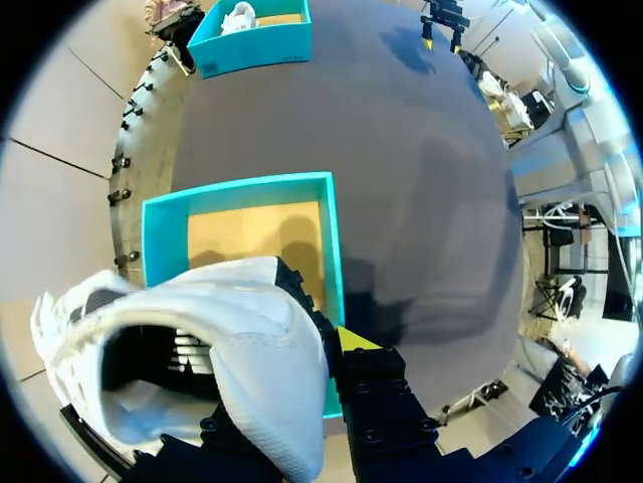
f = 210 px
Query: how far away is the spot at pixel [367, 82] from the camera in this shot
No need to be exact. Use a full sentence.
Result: In camera coordinates, the spot at pixel [367, 82] has a depth of 42cm.
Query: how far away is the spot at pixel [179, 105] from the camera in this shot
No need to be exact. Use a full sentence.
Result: Measured from the camera, the spot at pixel [179, 105] is 115cm away.
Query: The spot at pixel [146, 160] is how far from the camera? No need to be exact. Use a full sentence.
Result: The distance between the camera and the spot at pixel [146, 160] comes out to 114cm.
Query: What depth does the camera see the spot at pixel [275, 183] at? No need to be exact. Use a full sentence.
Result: The range from the camera to the spot at pixel [275, 183] is 27cm.
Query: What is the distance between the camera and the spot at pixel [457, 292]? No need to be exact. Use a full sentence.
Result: The spot at pixel [457, 292] has a depth from the camera of 43cm.
